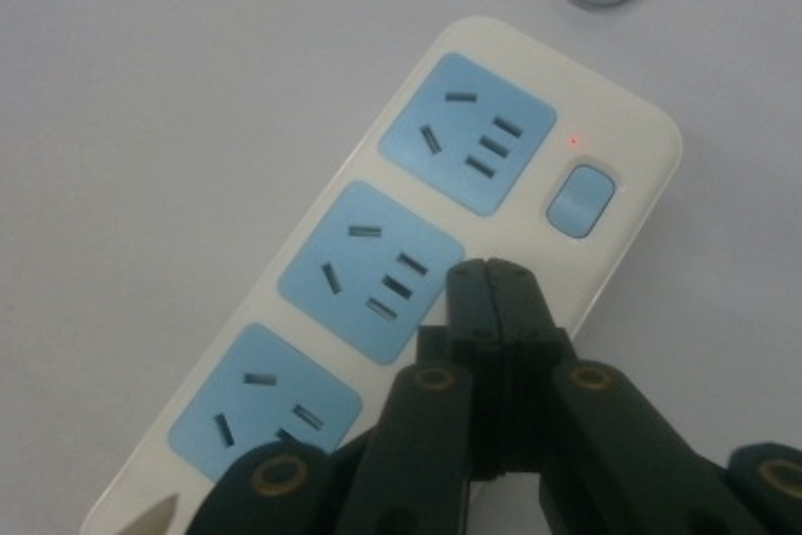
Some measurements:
**Question:** Imagine a barrier running down the right edge of the frame. Which would be nearer to it sideways, the blue switch or the strip?
**Answer:** the blue switch

**Question:** Which side of the blue switch needs a block so the strip can't slide sideways into it, right or left, from the camera's view?
**Answer:** left

